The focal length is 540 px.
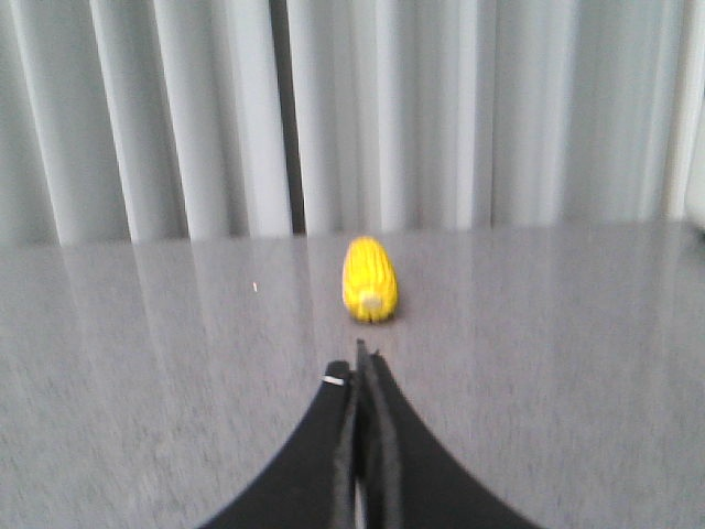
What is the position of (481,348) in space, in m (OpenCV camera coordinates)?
(0.109, 0.080, 0.445)

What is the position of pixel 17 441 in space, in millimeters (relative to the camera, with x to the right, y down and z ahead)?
(-218, 125, 359)

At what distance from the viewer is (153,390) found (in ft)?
1.349

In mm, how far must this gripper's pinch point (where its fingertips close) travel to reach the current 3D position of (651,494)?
249

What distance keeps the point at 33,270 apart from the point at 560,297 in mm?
643

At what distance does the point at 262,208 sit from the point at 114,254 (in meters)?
0.215

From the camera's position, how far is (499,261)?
648mm

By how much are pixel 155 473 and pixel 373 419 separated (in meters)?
0.284

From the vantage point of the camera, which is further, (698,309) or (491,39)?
(491,39)

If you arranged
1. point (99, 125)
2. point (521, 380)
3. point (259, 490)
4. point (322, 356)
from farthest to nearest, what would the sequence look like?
point (99, 125), point (322, 356), point (521, 380), point (259, 490)

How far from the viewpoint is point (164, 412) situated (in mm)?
382

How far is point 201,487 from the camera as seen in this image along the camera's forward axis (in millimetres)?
310

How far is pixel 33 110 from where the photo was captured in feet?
2.467

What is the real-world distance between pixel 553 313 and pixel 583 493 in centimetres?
23.3

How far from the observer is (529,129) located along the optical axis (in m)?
0.748

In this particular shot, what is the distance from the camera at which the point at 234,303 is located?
0.564 metres

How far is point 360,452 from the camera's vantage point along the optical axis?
9.2cm

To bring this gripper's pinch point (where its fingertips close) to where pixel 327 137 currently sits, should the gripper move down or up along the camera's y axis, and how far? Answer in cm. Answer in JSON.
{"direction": "up", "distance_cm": 19.0}

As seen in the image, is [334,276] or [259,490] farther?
[334,276]

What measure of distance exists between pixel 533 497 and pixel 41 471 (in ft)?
0.942

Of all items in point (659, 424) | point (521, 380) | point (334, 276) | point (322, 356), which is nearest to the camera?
point (659, 424)

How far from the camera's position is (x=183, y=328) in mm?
512

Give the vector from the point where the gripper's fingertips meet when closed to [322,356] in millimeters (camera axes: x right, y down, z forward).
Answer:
(-25, 54, 330)

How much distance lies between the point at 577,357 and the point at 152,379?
331 mm

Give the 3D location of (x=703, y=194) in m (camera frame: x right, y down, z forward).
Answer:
(0.432, -0.070, 0.667)

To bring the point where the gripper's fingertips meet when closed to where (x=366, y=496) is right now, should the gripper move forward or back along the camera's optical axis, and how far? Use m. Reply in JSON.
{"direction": "back", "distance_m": 0.027}

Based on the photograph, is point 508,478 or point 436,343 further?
point 436,343
